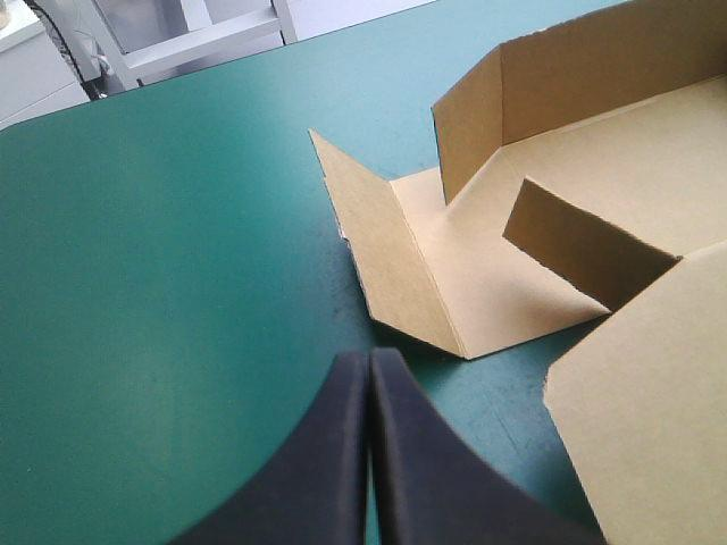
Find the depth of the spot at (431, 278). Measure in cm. 42.3 cm
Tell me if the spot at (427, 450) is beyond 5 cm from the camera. yes
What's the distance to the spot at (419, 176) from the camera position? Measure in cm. 49.4 cm
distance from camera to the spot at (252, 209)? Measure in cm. 50.6 cm
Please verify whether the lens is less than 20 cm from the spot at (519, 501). yes
